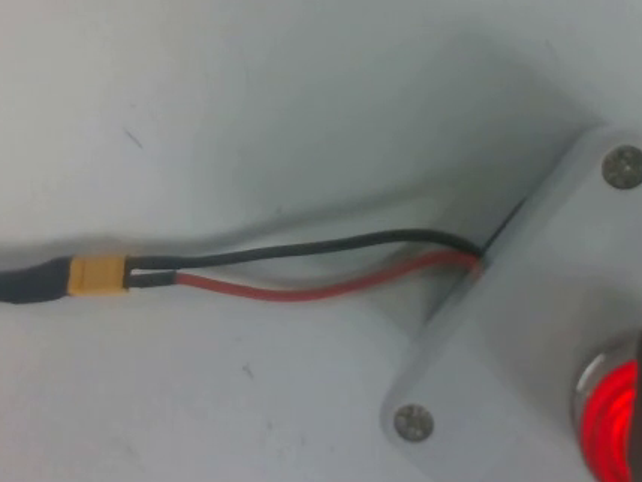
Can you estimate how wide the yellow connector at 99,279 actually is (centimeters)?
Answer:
about 1.1 centimeters
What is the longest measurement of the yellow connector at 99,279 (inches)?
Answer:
about 0.6 inches
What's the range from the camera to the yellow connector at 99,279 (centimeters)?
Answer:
about 24.8 centimeters
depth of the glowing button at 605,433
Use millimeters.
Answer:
about 145 millimeters
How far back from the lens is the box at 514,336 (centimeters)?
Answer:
about 16.2 centimeters
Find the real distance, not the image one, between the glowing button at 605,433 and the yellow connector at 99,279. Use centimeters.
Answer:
about 15.1 centimeters
